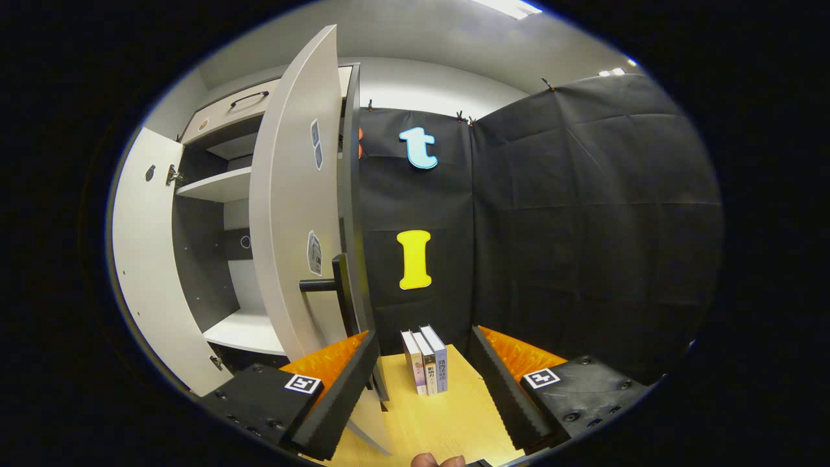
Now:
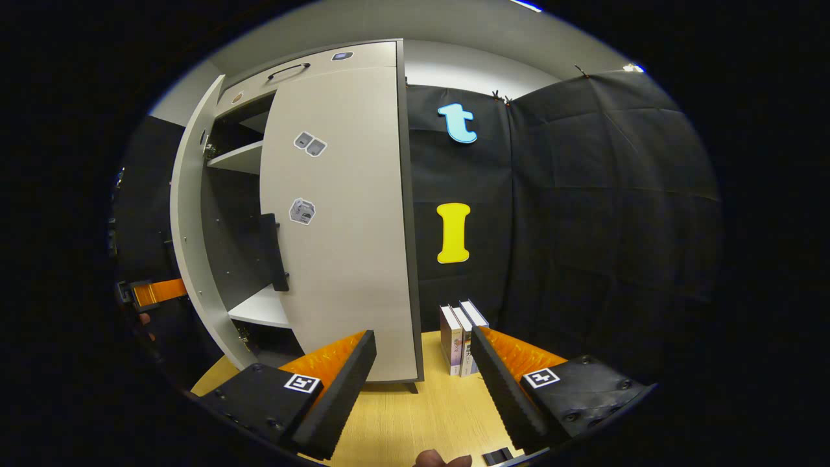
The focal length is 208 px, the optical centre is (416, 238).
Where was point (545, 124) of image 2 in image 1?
[506, 146]
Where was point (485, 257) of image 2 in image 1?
[447, 282]
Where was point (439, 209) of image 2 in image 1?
[400, 236]
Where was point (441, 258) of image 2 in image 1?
[403, 284]
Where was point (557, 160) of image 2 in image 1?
[517, 181]
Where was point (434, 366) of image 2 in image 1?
[402, 386]
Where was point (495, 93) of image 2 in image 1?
[459, 114]
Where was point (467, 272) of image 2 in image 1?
[429, 298]
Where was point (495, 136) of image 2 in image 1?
[456, 159]
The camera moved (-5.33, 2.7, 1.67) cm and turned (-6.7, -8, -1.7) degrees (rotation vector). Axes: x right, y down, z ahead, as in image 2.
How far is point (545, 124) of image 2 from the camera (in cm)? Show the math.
Match in image 1: (506, 146)
Lens distortion: too large to triangulate
Depth ≈ 73.7 cm
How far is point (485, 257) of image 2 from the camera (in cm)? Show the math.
Match in image 1: (447, 282)
Lens distortion: small
With the camera's turn undone = (447, 282) rotated by (6.7, 8, 1.7) degrees = (476, 259)
Disparity in x = 476 - 485 = -9 px, too small to triangulate
Depth ≈ 105.4 cm
